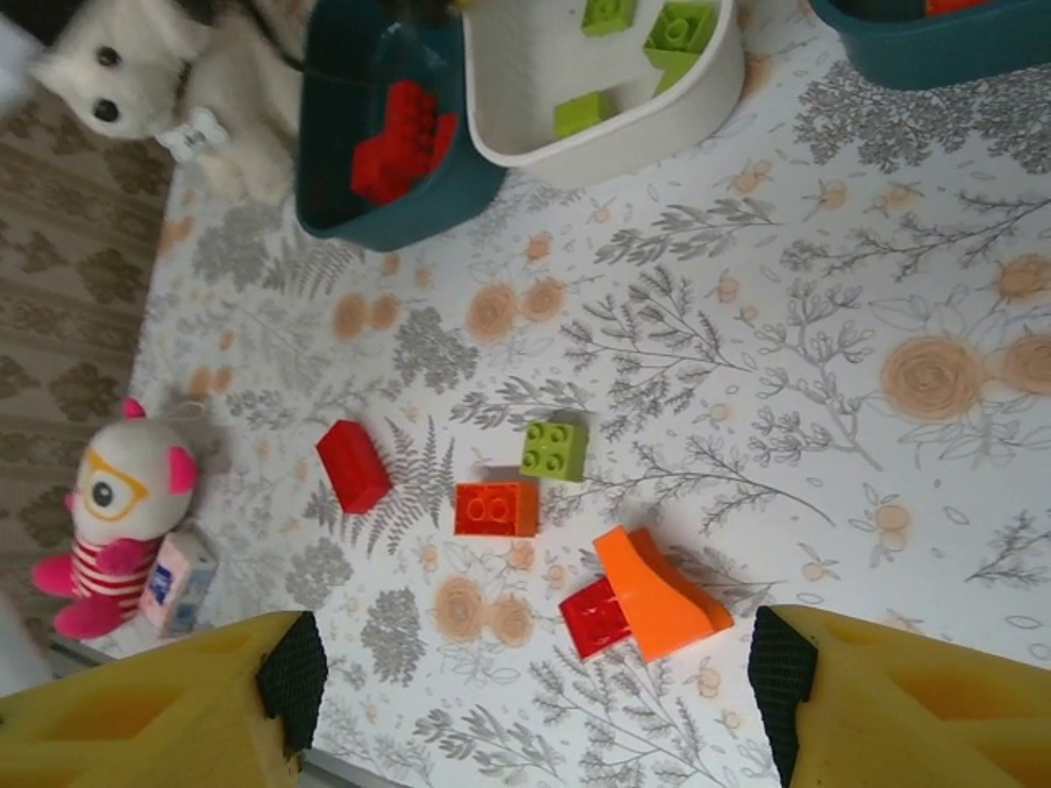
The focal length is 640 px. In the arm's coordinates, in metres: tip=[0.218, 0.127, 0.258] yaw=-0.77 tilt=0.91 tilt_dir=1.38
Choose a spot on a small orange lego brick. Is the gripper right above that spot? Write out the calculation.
Small orange lego brick: pixel (490, 508)
Spot straight below the gripper: (845, 593)
Offset right in the image ≈ -0.182 m
Offset up in the image ≈ 0.051 m
Image right, in the arm's axes = (cos(yaw), sin(yaw)) = (cos(-0.77), sin(-0.77)) = (0.718, -0.696)
Image up, in the arm's axes = (-sin(yaw), cos(yaw)) = (0.696, 0.718)
Move = offset right × image right + offset up × image up = -0.182 × (0.718, -0.696) + 0.051 × (0.696, 0.718) = (-0.095, 0.163) m
Goal = tip + move = (0.218, 0.127) + (-0.095, 0.163) = (0.123, 0.290) m
Distance to move = √((-0.095)² + 0.163²) = 0.189 m
Lined up (within 0.02 m)? 0.189 ≥ 0.02, so no
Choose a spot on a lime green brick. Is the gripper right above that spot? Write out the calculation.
Lime green brick: pixel (555, 447)
Spot straight below the gripper: (845, 593)
Offset right in the image ≈ -0.137 m
Offset up in the image ≈ 0.082 m
Image right, in the arm's axes = (cos(yaw), sin(yaw)) = (cos(-0.77), sin(-0.77)) = (0.718, -0.696)
Image up, in the arm's axes = (-sin(yaw), cos(yaw)) = (0.696, 0.718)
Move = offset right × image right + offset up × image up = -0.137 × (0.718, -0.696) + 0.082 × (0.696, 0.718) = (-0.041, 0.154) m
Goal = tip + move = (0.218, 0.127) + (-0.041, 0.154) = (0.177, 0.281) m
Distance to move = √((-0.041)² + 0.154²) = 0.159 m
Lined up (within 0.02 m)? 0.159 ≥ 0.02, so no
